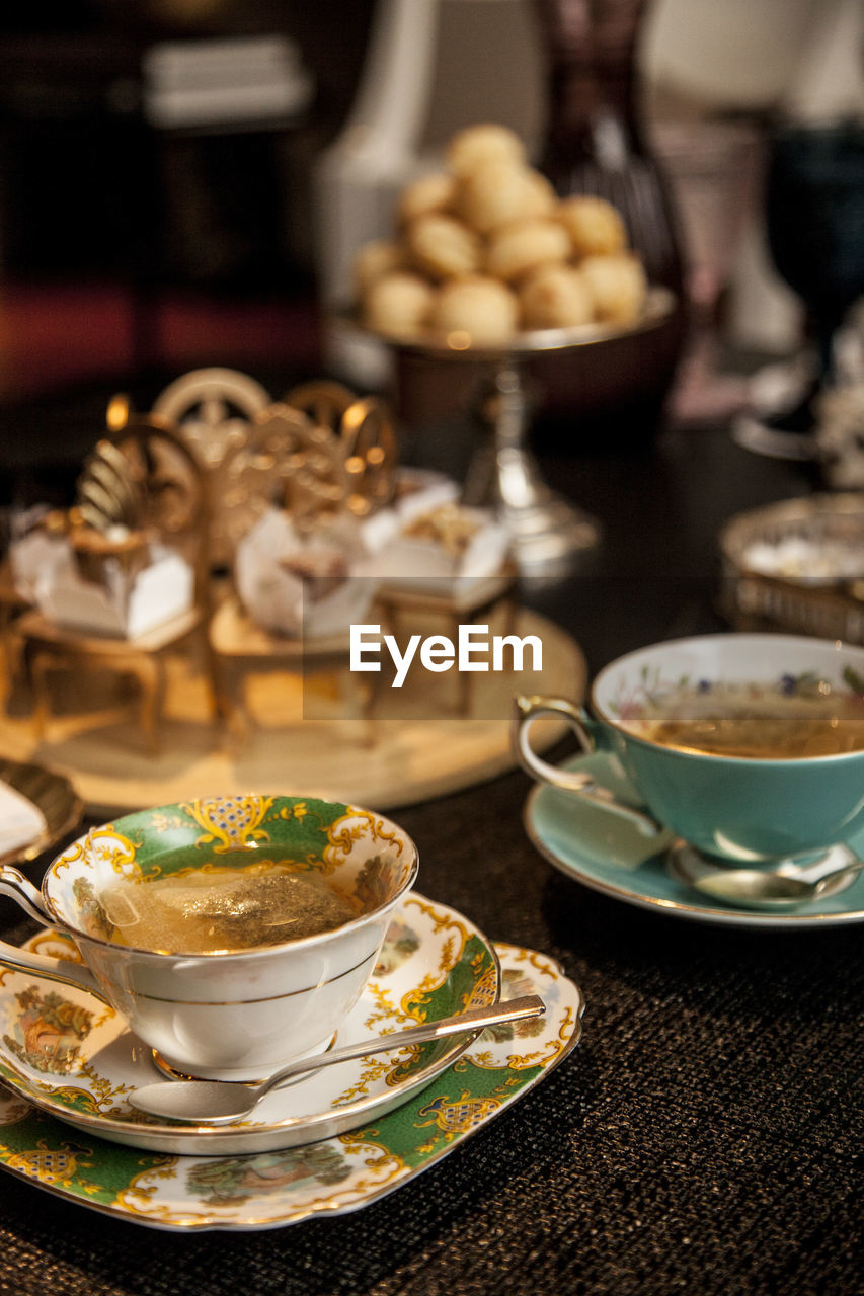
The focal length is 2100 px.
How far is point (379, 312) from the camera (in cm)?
102.0
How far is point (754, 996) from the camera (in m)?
0.638
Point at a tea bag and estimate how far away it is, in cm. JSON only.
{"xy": [222, 911], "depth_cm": 58.7}
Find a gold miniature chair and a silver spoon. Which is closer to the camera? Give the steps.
Gold miniature chair: pixel (309, 489), depth ≈ 86.2 cm
Silver spoon: pixel (249, 1096), depth ≈ 57.0 cm
Depths: 57.0 < 86.2
Closer: silver spoon
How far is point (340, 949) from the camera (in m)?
0.567
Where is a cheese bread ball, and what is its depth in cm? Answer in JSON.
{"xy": [497, 195], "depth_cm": 101.7}
